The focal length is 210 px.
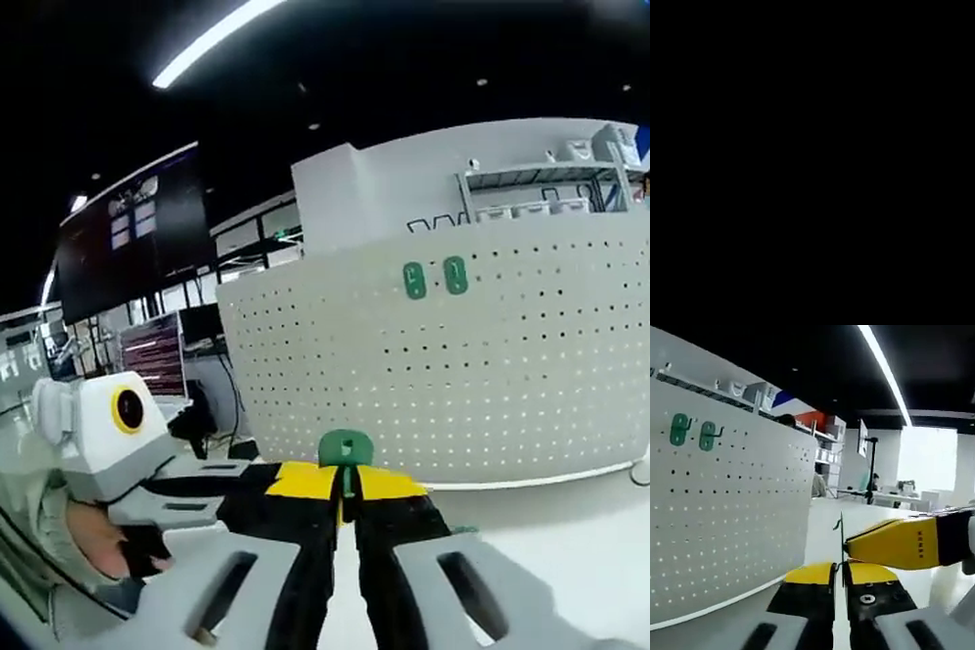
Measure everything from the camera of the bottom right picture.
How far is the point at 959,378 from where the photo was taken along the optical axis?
2.506 m

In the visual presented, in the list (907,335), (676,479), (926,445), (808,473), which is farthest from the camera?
(926,445)

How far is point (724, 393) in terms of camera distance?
2.251m

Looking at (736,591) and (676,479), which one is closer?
(676,479)

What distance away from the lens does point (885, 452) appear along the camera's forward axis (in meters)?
5.514

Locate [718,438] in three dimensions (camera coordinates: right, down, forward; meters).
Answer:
(-0.150, -0.072, 0.300)

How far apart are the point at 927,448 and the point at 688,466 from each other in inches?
227.24

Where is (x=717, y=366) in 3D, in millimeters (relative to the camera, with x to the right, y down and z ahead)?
(-1483, -1737, 2494)

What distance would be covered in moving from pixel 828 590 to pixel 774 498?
371 millimetres

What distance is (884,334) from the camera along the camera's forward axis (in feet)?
6.636

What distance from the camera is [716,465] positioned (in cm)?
30.5

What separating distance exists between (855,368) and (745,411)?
3.404 metres

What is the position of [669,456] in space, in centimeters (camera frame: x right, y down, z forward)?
(-19.9, -3.5, 23.3)

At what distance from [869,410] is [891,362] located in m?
2.297

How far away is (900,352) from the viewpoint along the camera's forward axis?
2348 mm

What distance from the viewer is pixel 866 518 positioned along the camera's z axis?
136.8cm

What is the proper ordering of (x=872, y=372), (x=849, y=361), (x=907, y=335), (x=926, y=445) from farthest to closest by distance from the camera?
(x=926, y=445) → (x=872, y=372) → (x=849, y=361) → (x=907, y=335)

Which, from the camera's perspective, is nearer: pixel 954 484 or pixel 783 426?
pixel 783 426

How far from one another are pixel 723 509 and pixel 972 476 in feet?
19.156

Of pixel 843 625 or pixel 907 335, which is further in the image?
pixel 907 335

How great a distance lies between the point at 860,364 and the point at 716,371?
2296 millimetres

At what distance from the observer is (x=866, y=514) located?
1.519 metres

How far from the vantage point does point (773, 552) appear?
455mm
